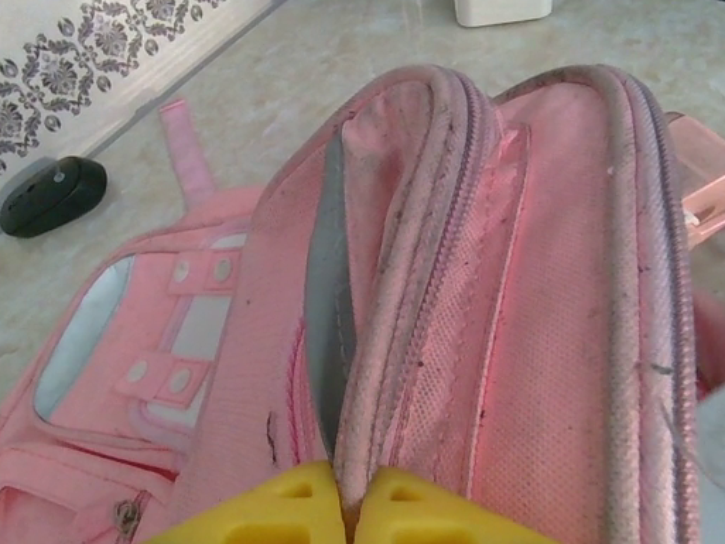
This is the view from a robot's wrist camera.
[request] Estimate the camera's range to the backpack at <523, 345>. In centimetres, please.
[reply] Estimated at 10.4 cm.
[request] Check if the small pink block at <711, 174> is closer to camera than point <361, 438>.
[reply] no
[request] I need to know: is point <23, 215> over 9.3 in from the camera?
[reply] yes
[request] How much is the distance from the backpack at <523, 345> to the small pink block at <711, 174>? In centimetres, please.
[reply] It's about 28.1 cm.
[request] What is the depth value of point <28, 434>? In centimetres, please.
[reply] About 31.7 cm.
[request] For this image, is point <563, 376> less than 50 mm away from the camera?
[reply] no
